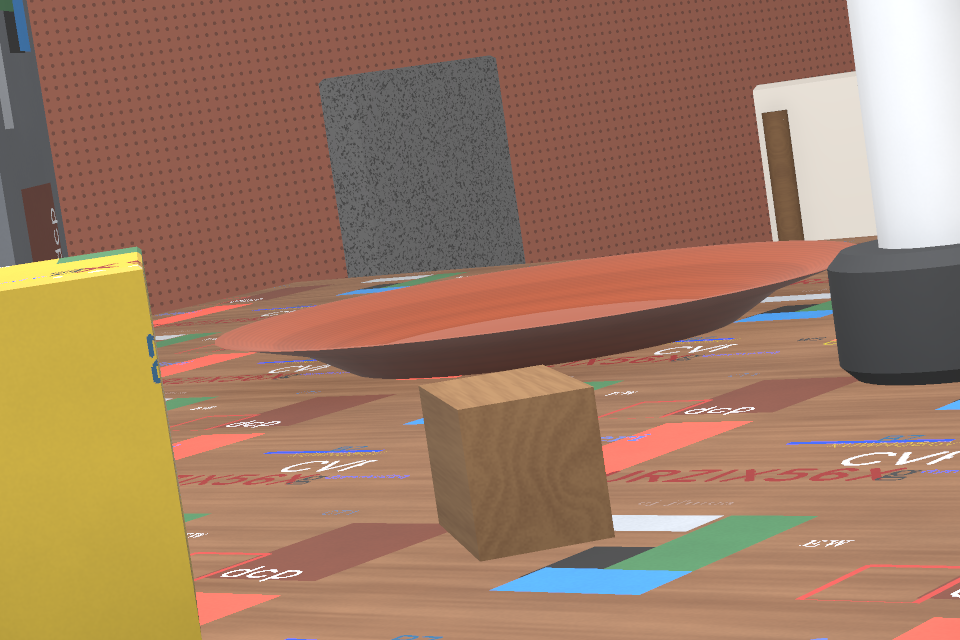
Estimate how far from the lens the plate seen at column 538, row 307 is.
94.0 centimetres

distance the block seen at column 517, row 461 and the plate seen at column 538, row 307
44.5 centimetres

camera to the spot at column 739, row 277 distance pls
90.2 centimetres

